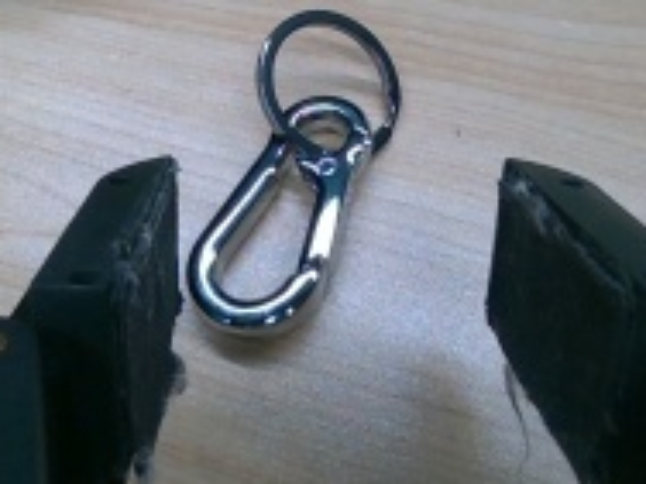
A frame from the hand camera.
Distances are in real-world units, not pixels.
(1) The spot at pixel (352,430) from the spot at pixel (252,173), distance? Round it. Tell me briefly.
Solution: About 2 inches, straight-line.
(2) Where along the depth axis is the spot at pixel (252,173), counting from the camera? Round it. Tell me briefly.
Solution: Roughly 5 inches.
(3) Less than 5 inches from the camera: is that where the spot at pixel (623,235) is? (Y/N)
Solution: Y
(4) Of the two, the spot at pixel (400,15) and the spot at pixel (352,430), which is closest to the camera? Tell me briefly.
Solution: Looks like the spot at pixel (352,430).
(5) the spot at pixel (506,255) vs the spot at pixel (585,84), which is further away
Answer in a sentence.
Solution: That's the spot at pixel (585,84).
(6) How far from the camera would you say the spot at pixel (46,46) is? Round it. Tell me briefly.
Solution: 6 inches or so.
(7) Between the spot at pixel (506,255) and the spot at pixel (585,84), what's the distance? Round it. Tell me briefly.
Solution: Roughly 3 inches.
